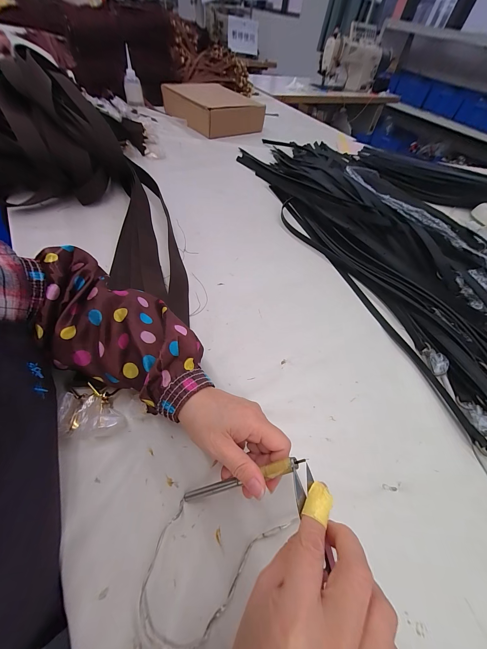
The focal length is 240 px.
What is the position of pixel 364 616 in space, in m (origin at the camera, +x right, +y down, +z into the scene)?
(0.064, 0.155, 0.128)

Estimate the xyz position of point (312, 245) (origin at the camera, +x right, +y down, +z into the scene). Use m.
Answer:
(0.160, -0.183, 0.559)

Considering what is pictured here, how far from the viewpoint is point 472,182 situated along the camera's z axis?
77.5 centimetres

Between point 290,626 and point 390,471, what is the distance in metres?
0.23

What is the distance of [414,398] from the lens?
0.35 metres

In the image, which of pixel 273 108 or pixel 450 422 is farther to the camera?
pixel 273 108

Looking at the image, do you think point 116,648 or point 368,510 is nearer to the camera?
point 116,648

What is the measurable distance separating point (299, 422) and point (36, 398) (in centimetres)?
29.1

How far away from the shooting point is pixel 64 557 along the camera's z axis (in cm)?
21.3

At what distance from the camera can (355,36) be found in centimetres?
137.1

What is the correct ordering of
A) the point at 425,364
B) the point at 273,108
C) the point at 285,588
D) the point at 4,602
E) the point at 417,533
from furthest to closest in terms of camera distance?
the point at 273,108 → the point at 425,364 → the point at 417,533 → the point at 4,602 → the point at 285,588

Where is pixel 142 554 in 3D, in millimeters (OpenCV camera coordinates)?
(-92, 211, 222)

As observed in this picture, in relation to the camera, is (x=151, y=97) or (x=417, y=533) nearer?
(x=417, y=533)

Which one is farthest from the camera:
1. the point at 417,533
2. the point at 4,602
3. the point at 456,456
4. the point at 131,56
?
the point at 131,56

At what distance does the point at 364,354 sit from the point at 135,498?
1.205ft

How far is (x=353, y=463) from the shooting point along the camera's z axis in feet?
0.97

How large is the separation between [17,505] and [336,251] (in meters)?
0.59

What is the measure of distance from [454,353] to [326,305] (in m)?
0.21

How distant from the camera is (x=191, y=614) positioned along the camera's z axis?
0.20 meters

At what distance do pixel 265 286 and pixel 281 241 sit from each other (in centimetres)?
14.8

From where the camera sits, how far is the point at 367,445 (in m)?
0.31

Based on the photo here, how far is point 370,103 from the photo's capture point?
1.55 metres

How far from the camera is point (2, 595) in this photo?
17.0 cm
